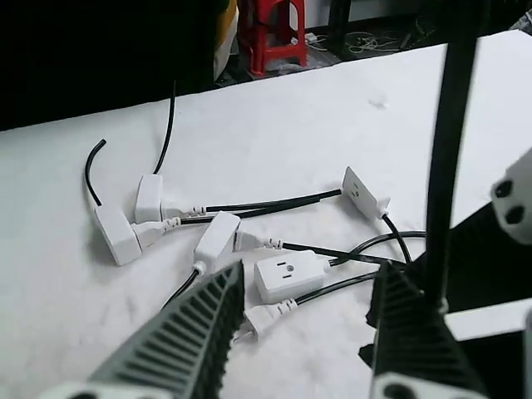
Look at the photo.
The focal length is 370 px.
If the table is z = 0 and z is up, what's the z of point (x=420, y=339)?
17.3 centimeters.
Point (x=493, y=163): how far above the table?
0.0 centimeters.
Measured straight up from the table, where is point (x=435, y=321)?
17.2 centimeters.
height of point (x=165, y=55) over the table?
6.0 centimeters.
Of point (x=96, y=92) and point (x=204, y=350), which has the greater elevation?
Point (x=204, y=350).
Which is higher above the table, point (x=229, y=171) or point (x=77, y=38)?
Point (x=77, y=38).
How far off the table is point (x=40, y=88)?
4.6 centimeters.
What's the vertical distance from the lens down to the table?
25.6 centimeters.
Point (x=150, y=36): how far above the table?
8.5 centimeters.
